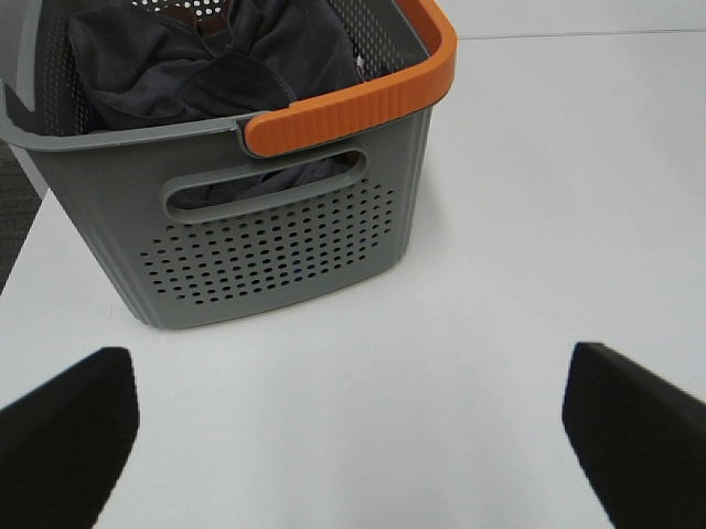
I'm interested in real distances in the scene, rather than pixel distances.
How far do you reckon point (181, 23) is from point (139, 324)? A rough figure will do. 304 millimeters.
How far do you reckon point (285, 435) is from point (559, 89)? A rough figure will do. 488 millimeters.
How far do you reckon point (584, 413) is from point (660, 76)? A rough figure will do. 651 millimeters.
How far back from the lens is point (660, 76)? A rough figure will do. 639 millimeters.
